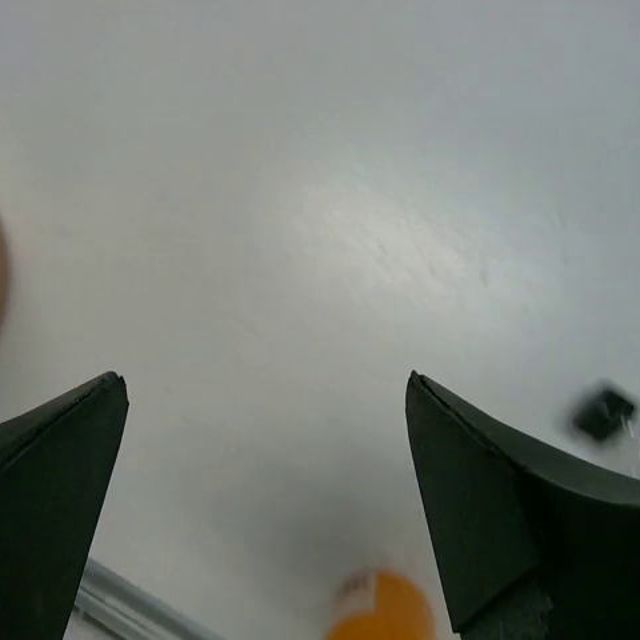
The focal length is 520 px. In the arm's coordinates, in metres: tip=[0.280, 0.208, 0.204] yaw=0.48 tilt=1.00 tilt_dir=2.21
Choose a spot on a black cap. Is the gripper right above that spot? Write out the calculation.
Black cap: at (606, 412)
Where the gripper would land: (346, 381)
Offset right in the image ≈ 0.150 m
Offset up in the image ≈ -0.016 m
Image right, in the arm's axes = (cos(yaw), sin(yaw)) = (cos(0.48), sin(0.48)) = (0.887, 0.462)
Image up, in the arm's axes = (-sin(yaw), cos(yaw)) = (-0.462, 0.887)
Move = offset right × image right + offset up × image up = 0.150 × (0.887, 0.462) + (-0.016) × (-0.462, 0.887) = (0.140, 0.055) m
Goal = tip + move = (0.280, 0.208) + (0.140, 0.055) = (0.420, 0.263) m
Distance to move = √(0.140² + 0.055²) = 0.150 m
Lined up (within 0.02 m)? 0.150 ≥ 0.02, so no
